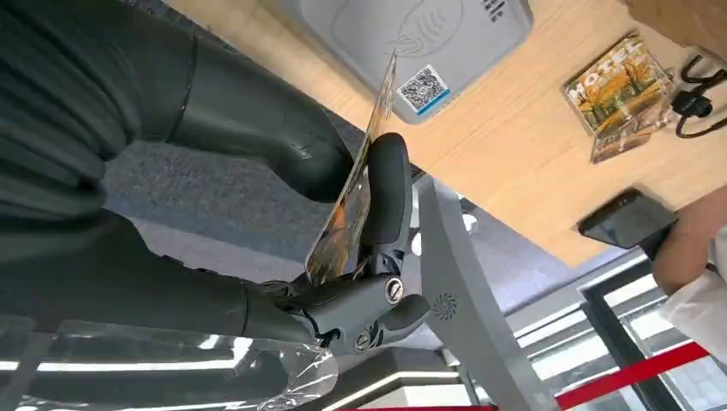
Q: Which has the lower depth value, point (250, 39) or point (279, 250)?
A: Point (250, 39)
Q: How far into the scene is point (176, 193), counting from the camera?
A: 46.6 in
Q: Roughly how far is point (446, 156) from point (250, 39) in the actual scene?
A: 6.5 in
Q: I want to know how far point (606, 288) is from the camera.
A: 133.4 in
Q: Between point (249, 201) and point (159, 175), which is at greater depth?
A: Point (249, 201)
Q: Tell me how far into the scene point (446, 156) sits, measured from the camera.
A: 11.3 in
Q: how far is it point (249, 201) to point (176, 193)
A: 9.3 in
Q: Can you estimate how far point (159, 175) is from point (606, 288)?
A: 147.4 in
